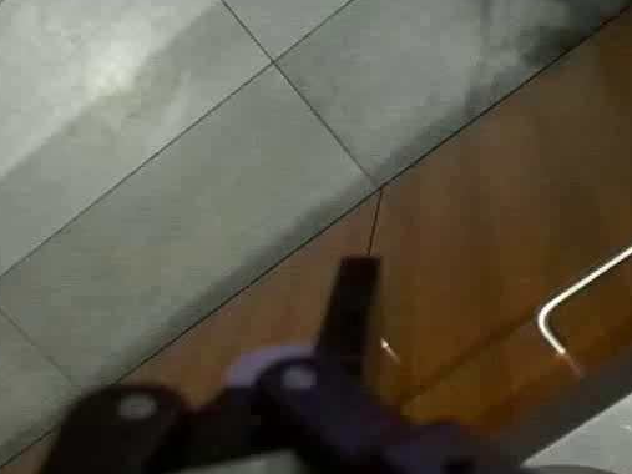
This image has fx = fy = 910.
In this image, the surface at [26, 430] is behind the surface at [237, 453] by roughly 1.50 m.
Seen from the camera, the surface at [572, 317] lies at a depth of 0.59 m.
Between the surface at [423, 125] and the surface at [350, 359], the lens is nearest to the surface at [350, 359].
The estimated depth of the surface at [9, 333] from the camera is 1.55 m.
